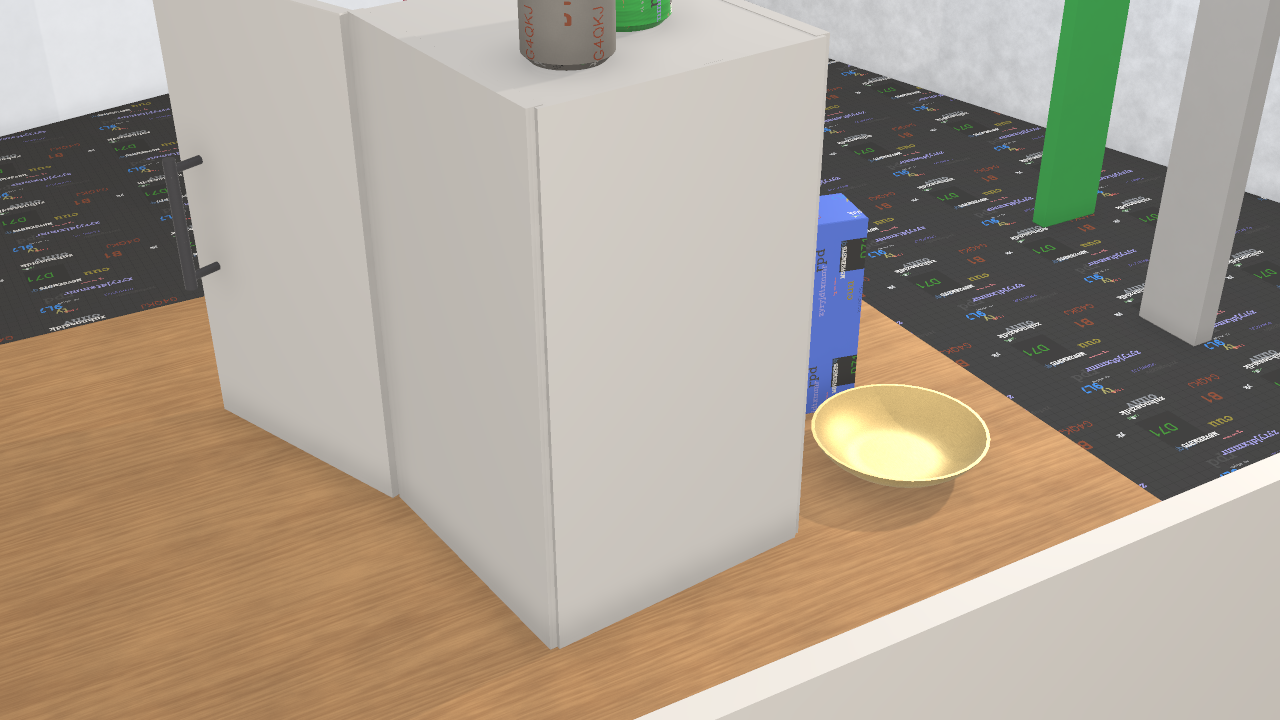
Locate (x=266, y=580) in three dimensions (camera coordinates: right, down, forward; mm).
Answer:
(-302, 178, 1178)

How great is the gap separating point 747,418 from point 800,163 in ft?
0.68

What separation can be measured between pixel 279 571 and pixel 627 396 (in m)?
0.35

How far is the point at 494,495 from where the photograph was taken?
1.10 m

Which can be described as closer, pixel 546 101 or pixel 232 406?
pixel 546 101

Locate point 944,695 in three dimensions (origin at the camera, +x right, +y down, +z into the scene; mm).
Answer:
(169, 186, 807)

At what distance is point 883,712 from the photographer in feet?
2.57

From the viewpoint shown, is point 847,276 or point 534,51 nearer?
point 534,51

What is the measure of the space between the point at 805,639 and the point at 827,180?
2877 millimetres

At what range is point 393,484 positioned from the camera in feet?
4.15

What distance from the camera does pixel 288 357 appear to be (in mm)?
1285

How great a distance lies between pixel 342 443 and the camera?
1.29 m

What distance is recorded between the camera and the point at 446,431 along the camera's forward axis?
1.14 m

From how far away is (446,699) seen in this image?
3.480ft

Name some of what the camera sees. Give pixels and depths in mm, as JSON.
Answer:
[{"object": "bowl", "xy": [900, 434], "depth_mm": 1352}]

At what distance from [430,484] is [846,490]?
0.36m

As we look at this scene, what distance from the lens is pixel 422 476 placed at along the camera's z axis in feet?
3.99
